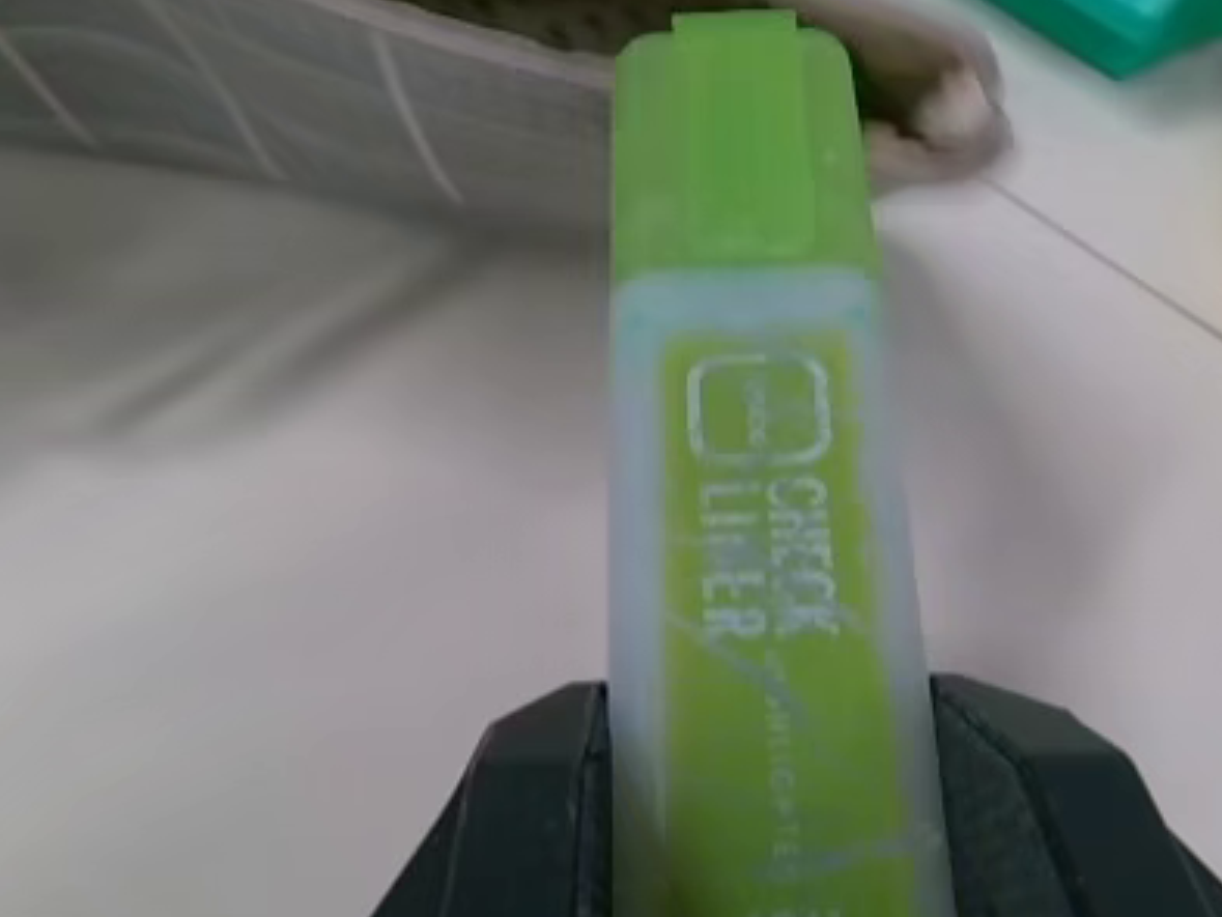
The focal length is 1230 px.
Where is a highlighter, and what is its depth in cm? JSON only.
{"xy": [772, 691], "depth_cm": 8.5}
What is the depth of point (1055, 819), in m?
0.07
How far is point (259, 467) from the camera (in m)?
0.22
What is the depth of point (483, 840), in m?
0.07
